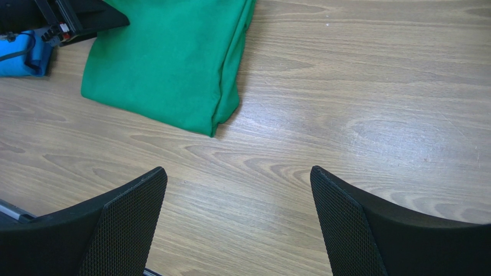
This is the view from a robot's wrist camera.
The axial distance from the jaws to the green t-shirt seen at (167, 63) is 22.2 cm.
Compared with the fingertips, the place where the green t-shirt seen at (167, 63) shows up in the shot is higher.
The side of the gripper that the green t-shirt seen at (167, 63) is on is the left.
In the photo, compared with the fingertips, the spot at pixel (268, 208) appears lower.
